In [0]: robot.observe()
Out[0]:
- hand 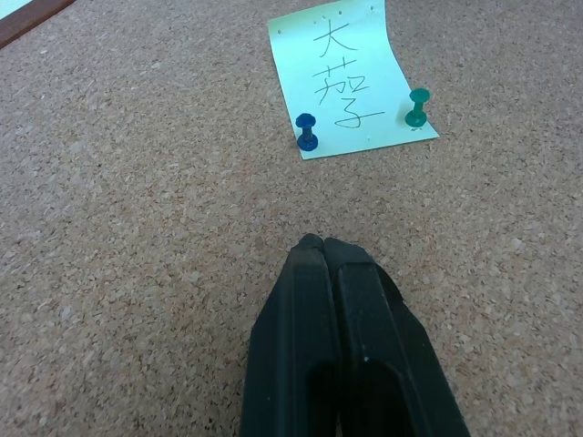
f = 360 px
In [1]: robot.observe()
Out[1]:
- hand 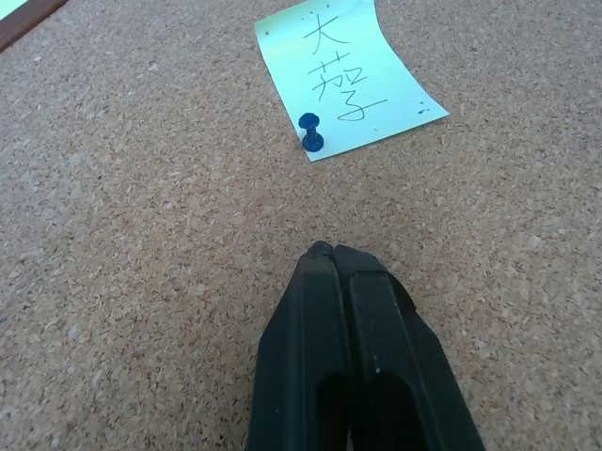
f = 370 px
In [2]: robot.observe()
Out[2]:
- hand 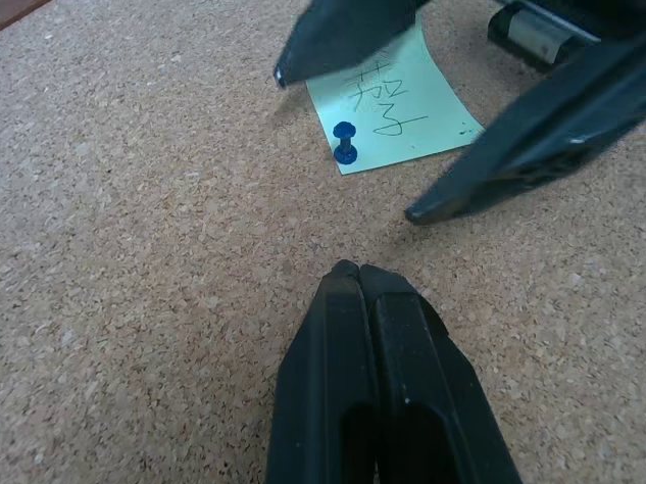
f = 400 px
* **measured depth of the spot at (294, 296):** 10.7 cm
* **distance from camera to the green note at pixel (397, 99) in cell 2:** 14.8 cm
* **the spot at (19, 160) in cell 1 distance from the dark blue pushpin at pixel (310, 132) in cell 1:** 11.3 cm
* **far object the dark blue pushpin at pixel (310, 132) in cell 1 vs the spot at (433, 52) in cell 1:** The spot at (433, 52) in cell 1
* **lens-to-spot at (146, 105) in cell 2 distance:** 14.8 cm
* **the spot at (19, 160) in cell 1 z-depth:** 14.0 cm
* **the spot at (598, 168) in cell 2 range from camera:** 13.0 cm
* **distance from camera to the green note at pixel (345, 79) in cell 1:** 14.8 cm
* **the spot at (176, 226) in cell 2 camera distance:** 11.9 cm
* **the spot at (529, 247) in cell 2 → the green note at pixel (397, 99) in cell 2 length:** 7.1 cm
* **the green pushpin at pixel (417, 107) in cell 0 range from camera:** 13.2 cm
